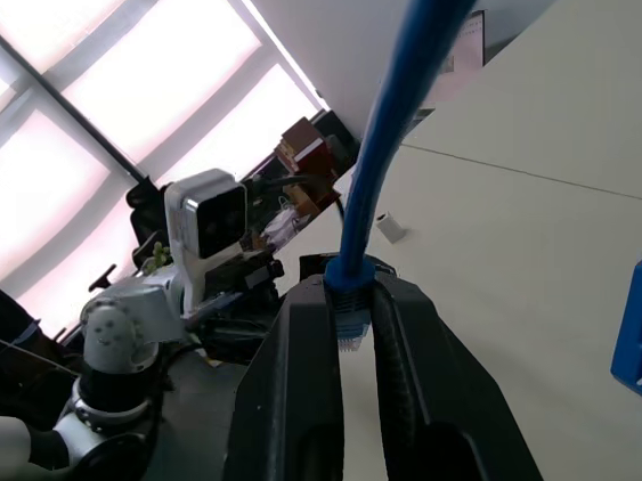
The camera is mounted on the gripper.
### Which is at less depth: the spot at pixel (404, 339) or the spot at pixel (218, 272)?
The spot at pixel (404, 339) is the nearer one.

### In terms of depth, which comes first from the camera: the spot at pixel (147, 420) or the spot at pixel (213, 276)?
The spot at pixel (213, 276) is nearer.

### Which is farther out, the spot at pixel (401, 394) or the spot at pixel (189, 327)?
Probably the spot at pixel (189, 327).

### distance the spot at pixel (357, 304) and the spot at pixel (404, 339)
About 1.1 in apart.

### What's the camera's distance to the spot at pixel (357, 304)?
Close to 3.9 in.

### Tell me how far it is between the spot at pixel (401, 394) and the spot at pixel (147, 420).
Approximately 14.7 in.

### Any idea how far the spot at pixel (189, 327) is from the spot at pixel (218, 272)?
Looks like 2.2 in.

